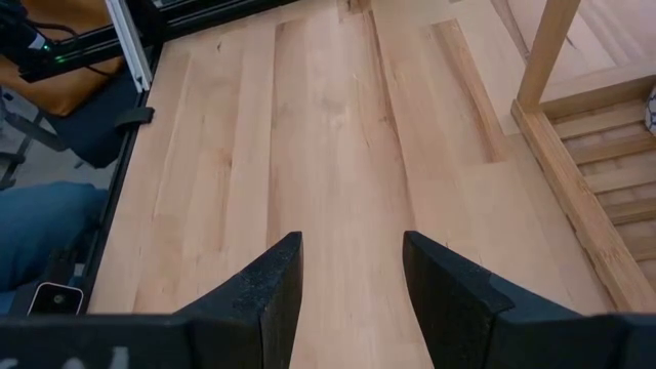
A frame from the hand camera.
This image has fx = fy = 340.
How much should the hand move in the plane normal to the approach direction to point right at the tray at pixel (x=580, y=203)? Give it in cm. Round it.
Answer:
Right: 17 centimeters; down: 4 centimeters.
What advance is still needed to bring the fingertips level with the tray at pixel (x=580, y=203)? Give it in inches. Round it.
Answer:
5 inches.
